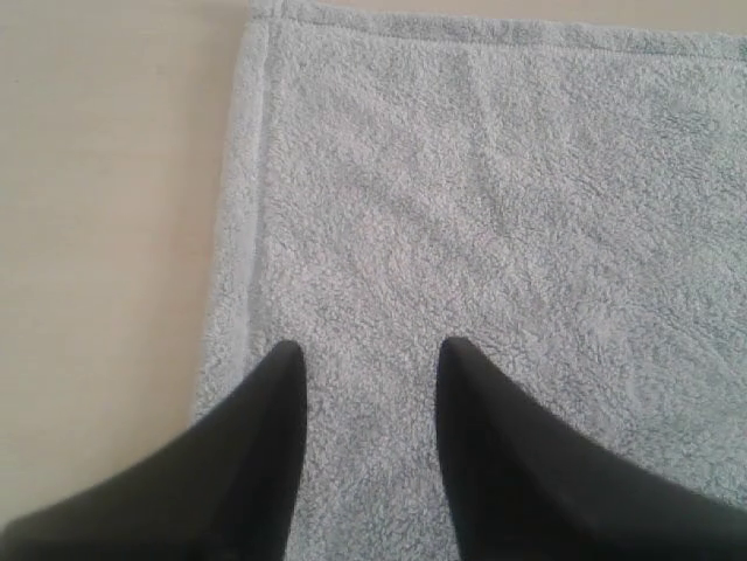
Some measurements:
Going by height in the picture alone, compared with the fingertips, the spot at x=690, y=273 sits higher.
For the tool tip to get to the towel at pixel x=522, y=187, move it 0.07 meters to the right, 0.00 meters up and 0.17 meters forward.
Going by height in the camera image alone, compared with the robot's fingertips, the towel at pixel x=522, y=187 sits higher.
